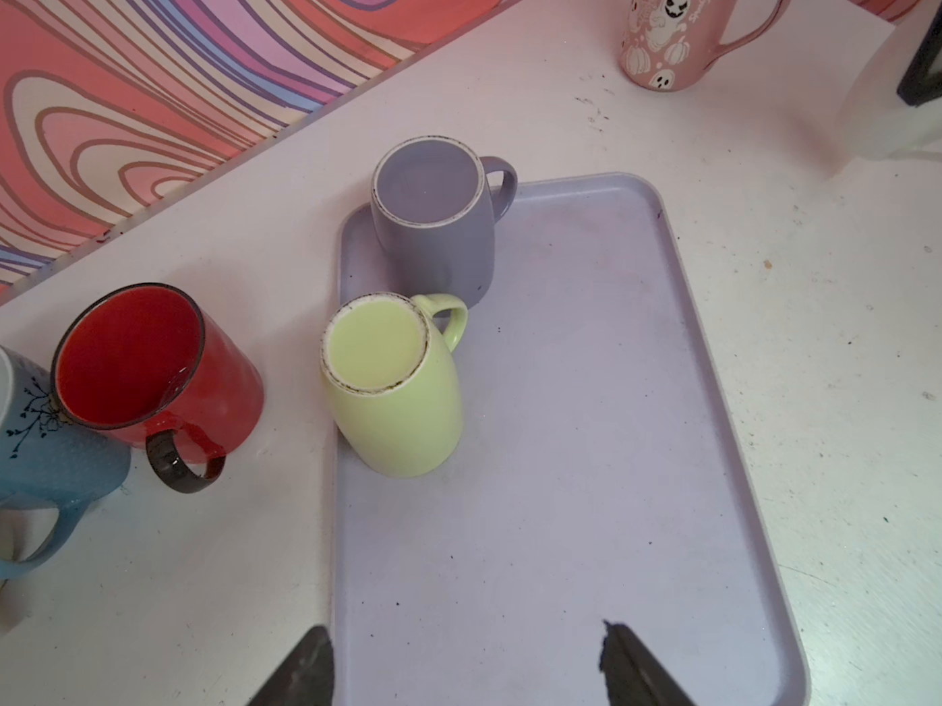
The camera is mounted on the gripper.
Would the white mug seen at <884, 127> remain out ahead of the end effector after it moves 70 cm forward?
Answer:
no
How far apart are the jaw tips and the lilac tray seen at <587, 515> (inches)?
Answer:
Measured from the fingertips, the lilac tray seen at <587, 515> is 9 in away.
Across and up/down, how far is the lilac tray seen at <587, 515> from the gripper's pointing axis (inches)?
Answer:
To center the lilac tray seen at <587, 515> on the tool axis, the gripper moves 3 in to the right and 4 in down.
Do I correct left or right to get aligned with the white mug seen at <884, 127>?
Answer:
Relative to my fingers, the white mug seen at <884, 127> is on my right.
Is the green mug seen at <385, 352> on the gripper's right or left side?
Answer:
The green mug seen at <385, 352> is positioned to the gripper's left.
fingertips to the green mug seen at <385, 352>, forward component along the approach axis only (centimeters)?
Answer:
The along-axis distance from the fingertips to the green mug seen at <385, 352> works out to 16 cm.
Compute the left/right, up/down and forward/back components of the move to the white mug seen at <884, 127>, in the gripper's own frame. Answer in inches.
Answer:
The TCP reaches the white mug seen at <884, 127> after a tool-frame translation of 12 in to the right, 4 in up and 12 in forward.
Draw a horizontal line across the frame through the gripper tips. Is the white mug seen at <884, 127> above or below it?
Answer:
The white mug seen at <884, 127> appears above the gripper tips in the frame.
